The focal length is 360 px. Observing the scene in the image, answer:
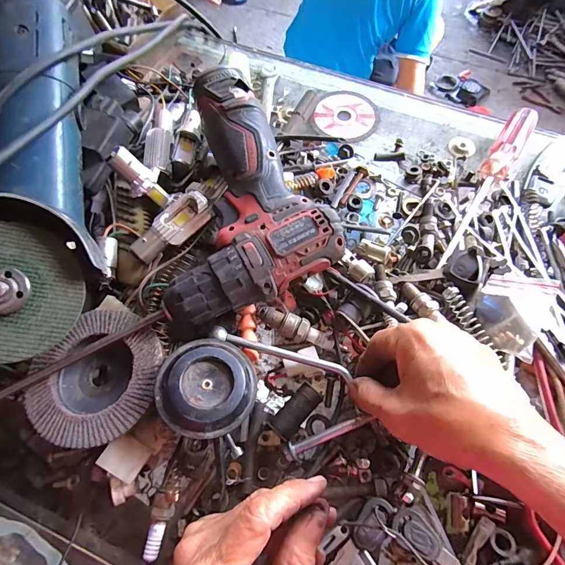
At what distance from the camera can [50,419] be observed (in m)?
0.253

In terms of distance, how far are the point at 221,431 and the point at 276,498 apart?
62 millimetres

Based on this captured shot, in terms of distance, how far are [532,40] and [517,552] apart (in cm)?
260.1

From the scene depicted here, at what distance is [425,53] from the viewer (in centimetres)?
120.7

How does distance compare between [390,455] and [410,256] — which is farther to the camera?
[410,256]

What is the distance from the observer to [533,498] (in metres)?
0.166

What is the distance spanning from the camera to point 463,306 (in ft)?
0.928

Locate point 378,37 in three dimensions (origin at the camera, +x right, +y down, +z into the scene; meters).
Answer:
(0.315, -0.801, 1.187)

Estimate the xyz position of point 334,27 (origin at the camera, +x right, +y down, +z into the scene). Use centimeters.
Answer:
(17.5, -85.5, 121.8)

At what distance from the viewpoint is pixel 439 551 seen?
23.7 cm

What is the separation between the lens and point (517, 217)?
13.19 inches

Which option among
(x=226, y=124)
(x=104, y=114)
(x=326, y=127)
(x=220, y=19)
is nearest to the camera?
(x=226, y=124)

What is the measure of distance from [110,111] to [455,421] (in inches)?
14.36

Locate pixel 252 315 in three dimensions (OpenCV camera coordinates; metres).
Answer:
(-0.025, 0.027, 0.307)

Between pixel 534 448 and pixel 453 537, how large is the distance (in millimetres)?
130

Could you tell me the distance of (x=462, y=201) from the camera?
35.6 centimetres

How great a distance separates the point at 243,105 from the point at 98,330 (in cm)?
21.4

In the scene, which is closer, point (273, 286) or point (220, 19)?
point (273, 286)

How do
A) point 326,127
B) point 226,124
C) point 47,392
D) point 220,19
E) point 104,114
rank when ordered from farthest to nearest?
point 220,19 > point 326,127 > point 104,114 > point 226,124 > point 47,392

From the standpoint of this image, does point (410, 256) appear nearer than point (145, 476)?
No

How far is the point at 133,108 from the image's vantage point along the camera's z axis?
0.363 metres

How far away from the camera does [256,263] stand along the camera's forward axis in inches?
10.28

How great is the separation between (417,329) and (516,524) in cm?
16.2
